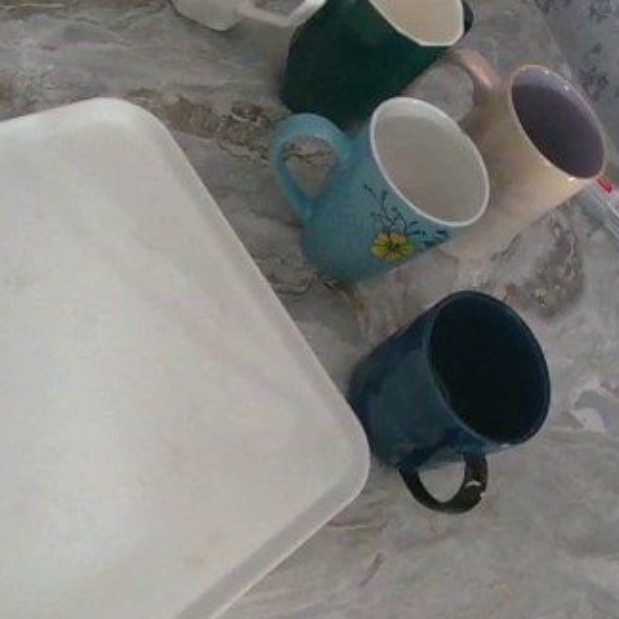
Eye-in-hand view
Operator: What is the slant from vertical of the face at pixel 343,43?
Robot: approximately 7°
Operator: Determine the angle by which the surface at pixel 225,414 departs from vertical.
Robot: approximately 89°
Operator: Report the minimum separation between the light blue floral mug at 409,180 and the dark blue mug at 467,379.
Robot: approximately 2.7 centimetres
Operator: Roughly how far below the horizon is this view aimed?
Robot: approximately 51°
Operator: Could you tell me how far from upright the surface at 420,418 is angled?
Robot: approximately 5°
